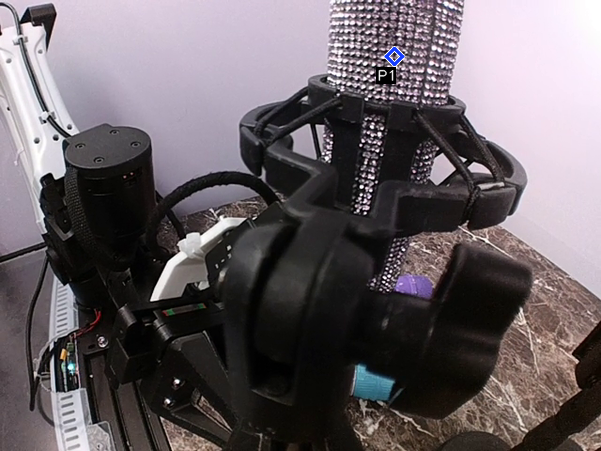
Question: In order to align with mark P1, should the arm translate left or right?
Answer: Right, I think.

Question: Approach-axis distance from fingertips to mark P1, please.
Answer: Approx. 31mm.

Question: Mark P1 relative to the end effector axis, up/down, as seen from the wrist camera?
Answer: Estimate: 96mm up.

